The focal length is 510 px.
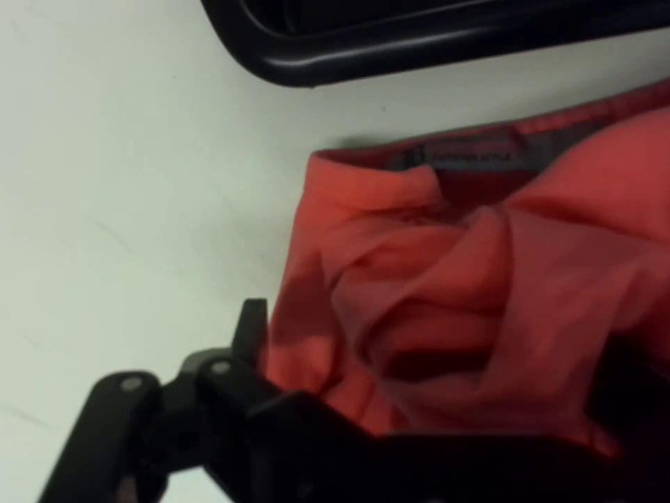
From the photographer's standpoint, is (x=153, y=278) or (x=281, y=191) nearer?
(x=281, y=191)

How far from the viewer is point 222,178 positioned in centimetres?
20.1

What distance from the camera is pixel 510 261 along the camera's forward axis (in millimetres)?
136

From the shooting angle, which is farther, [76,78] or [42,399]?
[42,399]

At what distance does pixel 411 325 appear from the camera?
0.471 ft

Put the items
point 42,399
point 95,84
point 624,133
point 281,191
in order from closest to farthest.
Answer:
point 624,133 < point 281,191 < point 95,84 < point 42,399

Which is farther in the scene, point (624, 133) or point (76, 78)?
point (76, 78)

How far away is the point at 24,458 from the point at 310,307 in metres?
0.190

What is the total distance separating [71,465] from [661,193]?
150 millimetres

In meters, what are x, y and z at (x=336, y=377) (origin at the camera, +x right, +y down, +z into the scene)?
(0.000, 0.041, 0.165)

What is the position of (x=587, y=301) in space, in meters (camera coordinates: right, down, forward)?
(0.060, 0.012, 0.127)

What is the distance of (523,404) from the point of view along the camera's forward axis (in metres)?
0.129

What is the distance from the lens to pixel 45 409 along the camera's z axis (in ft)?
0.795

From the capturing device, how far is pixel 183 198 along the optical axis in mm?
207

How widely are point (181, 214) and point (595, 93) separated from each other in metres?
0.153

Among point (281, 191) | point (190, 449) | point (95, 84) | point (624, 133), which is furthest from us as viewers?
point (95, 84)

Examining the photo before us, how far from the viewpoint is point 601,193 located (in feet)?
0.461

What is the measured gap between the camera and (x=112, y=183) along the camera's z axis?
216mm

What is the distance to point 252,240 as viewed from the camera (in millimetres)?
199

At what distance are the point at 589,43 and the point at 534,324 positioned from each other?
90 mm

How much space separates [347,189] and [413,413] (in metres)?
0.072

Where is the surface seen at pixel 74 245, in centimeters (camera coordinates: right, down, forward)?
(-11.8, -0.3, 22.6)

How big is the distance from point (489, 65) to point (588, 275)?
0.254 feet
